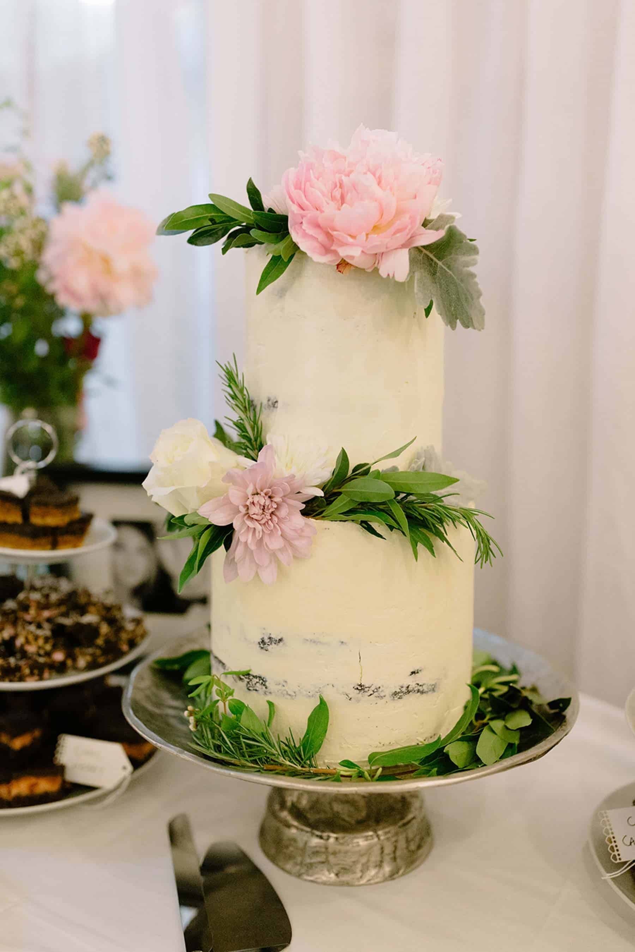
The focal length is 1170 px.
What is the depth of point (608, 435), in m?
1.05
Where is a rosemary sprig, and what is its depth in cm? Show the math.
Pixel: (242, 411)
Opposite edges: (229, 363), (255, 459)
Apparent size = √((255 - 229)² + (459 - 363)²) = 99 px
Physical size ≈ 7.6 cm
Distance = focal length × physical size / apparent size = 1170 × 7.6 / 99 = 89.8 cm
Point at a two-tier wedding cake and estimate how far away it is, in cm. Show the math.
Pixel: (336, 456)
Opposite edges: (331, 765), (336, 146)
Apparent size = √((336 - 331)² + (765 - 146)²) = 619 px
Physical size ≈ 44.5 cm
Distance = focal length × physical size / apparent size = 1170 × 44.5 / 619 = 84.1 cm
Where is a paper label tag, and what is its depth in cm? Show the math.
Pixel: (92, 761)
Opposite edges: (55, 749), (131, 772)
Apparent size = √((131 - 55)² + (772 - 749)²) = 79 px
Physical size ≈ 6.6 cm
Distance = focal length × physical size / apparent size = 1170 × 6.6 / 79 = 97.7 cm
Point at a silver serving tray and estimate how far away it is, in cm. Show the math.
Pixel: (172, 729)
Opposite edges: (127, 718), (576, 718)
Apparent size = 576 - 127 = 449 px
Physical size ≈ 36.5 cm
Distance = focal length × physical size / apparent size = 1170 × 36.5 / 449 = 95.1 cm
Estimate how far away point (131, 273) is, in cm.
121.5
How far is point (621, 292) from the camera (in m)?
1.02
